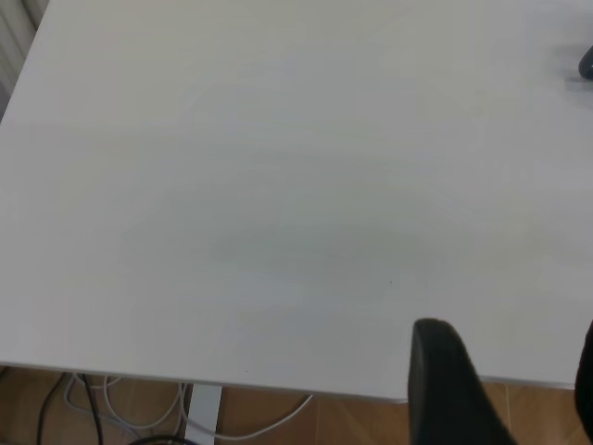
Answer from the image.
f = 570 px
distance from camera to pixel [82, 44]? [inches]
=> Pixel [82, 44] sits about 23.9 inches away.
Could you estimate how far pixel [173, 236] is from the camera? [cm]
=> 50.3 centimetres, roughly.
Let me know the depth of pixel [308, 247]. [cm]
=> The camera is 49.8 centimetres from pixel [308, 247].
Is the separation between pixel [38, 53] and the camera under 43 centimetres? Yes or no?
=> no
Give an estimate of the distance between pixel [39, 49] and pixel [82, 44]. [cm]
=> That's roughly 4.4 centimetres.
